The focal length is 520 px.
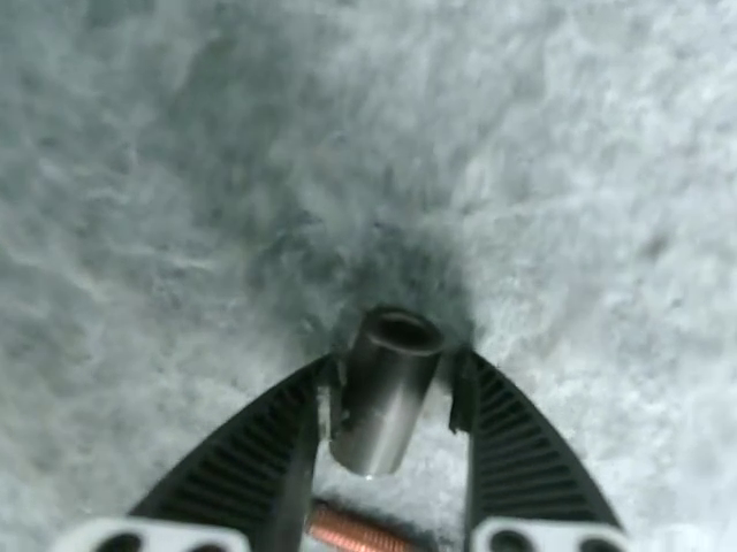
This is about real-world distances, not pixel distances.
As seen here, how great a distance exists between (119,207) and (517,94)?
79mm

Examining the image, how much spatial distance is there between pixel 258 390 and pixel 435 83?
7.7cm

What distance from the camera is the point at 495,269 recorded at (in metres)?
0.107

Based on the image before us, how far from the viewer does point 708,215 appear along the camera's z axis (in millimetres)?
102

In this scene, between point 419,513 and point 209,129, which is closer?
point 209,129

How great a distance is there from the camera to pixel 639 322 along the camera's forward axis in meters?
0.112

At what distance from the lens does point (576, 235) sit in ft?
0.341

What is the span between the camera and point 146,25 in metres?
0.089

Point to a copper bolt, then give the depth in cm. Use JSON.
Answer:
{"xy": [352, 531], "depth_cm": 13.4}

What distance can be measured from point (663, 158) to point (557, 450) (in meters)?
0.057

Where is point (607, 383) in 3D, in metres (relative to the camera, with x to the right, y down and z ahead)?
(0.051, 0.024, 0.119)

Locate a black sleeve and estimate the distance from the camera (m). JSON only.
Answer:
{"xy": [386, 390], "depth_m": 0.101}

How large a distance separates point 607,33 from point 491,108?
22mm

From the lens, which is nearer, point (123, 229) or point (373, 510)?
point (123, 229)

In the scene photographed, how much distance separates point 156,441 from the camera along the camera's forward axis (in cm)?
12.7

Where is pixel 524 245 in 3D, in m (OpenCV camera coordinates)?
(0.029, -0.006, 0.105)

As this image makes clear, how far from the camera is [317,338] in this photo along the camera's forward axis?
4.51 inches

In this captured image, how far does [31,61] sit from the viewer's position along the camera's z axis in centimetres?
9.1

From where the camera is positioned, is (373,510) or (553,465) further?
(373,510)
